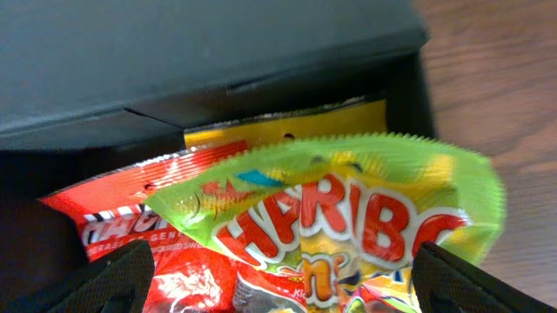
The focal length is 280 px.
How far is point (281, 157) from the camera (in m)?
0.102
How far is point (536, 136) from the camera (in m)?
0.182
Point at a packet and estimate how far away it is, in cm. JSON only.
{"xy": [325, 214], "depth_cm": 10.6}
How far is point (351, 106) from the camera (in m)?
0.149
